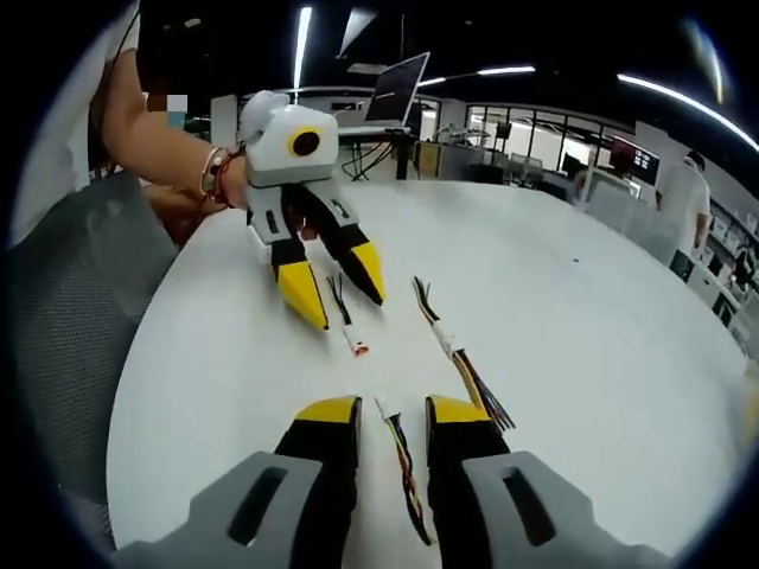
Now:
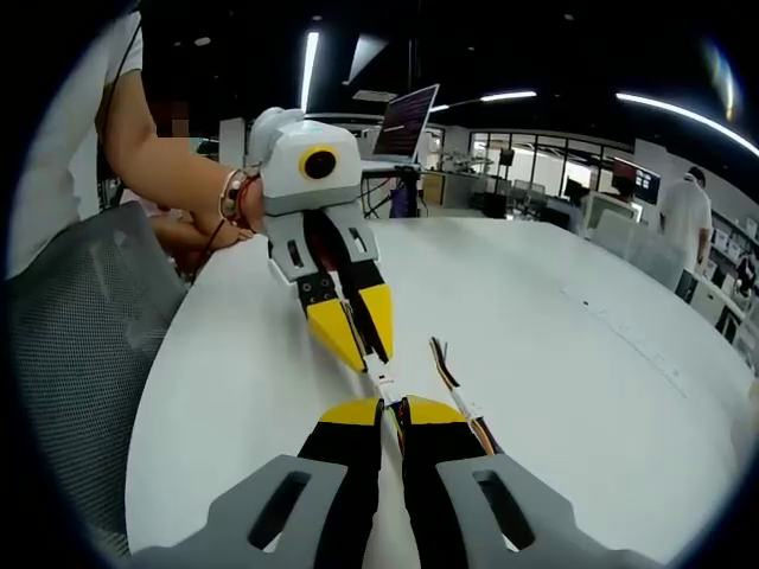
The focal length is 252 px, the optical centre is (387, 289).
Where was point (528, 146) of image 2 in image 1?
[526, 121]
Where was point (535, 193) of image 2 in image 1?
[532, 167]
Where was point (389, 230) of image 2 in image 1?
[378, 191]
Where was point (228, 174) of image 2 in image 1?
moved
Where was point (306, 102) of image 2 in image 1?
[299, 76]
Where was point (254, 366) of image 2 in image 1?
[237, 318]
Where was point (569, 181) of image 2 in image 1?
[567, 157]
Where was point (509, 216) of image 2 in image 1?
[505, 186]
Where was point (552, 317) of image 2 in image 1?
[543, 275]
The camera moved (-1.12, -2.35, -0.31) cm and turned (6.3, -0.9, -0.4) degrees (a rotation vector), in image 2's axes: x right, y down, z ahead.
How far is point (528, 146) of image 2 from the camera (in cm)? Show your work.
Match in image 1: (526, 121)
Lens distortion: too large to triangulate
Depth ≈ 466.3 cm
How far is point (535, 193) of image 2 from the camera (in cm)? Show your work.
Match in image 1: (532, 167)
Lens distortion: too large to triangulate
Depth ≈ 415.5 cm
